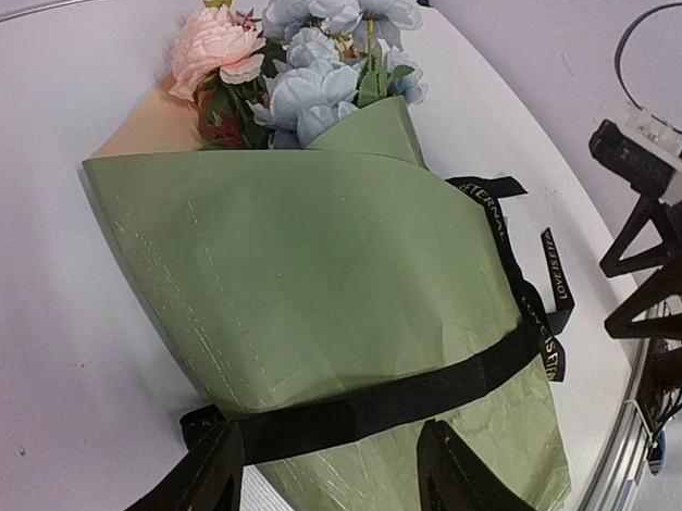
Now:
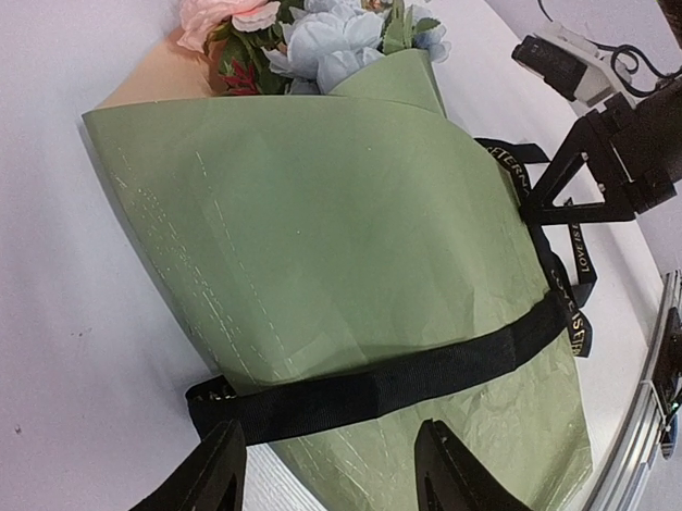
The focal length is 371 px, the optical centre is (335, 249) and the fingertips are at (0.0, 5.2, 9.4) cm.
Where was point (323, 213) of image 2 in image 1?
[302, 257]
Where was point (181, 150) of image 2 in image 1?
[174, 199]
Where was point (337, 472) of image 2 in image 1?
[320, 492]
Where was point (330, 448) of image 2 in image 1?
[312, 469]
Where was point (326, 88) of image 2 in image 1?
[305, 141]
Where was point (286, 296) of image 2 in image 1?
[270, 332]
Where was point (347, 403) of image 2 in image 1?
[327, 428]
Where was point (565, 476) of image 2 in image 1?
[543, 494]
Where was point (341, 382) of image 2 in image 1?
[321, 409]
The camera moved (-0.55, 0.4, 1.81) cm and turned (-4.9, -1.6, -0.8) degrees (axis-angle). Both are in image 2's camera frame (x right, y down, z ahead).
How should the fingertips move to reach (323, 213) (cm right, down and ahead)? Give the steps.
Same point in image 1: (302, 257)
Lens distortion: small
With the camera's turn undone = (302, 257) rotated by (4.9, 1.6, 0.8) degrees = (312, 225)
Parallax in y = 225 - 213 = 12 px
Pixels from centre = 225 - 249 = -24 px
Depth = (focal length * move down - pixels from centre * move ahead) / parallax = (371 * 0.4 - (-24) * 1.81) / 12 = (148.4 - (-43.44)) / 12 = 191.84 / 12 = 16.0 cm
Right of the camera = (x - centre x) * depth / focal length = (323 - 335) * 16.0 / 371 = -0.5 cm
Down from the camera = (y - centre y) * depth / focal length = (213 - 249) * 16.0 / 371 = -1.6 cm
Offset = (right, down, depth) - fingertips = (-0.5, -1.6, 16.0) - (0.0, 5.2, 9.4) = (-0.5, -6.8, 6.6) cm
Between the fingers? no
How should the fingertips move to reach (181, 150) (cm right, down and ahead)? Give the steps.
Same point in image 1: (174, 199)
Lens distortion: too large to triangulate
Depth by eye ~ 15.8 cm
Right of the camera ~ -7.2 cm
Down from the camera ~ -4.6 cm
Offset = (right, down, depth) - fingertips = (-7.2, -4.6, 15.8) - (0.0, 5.2, 9.4) = (-7.2, -9.8, 6.4) cm
Between the fingers? no
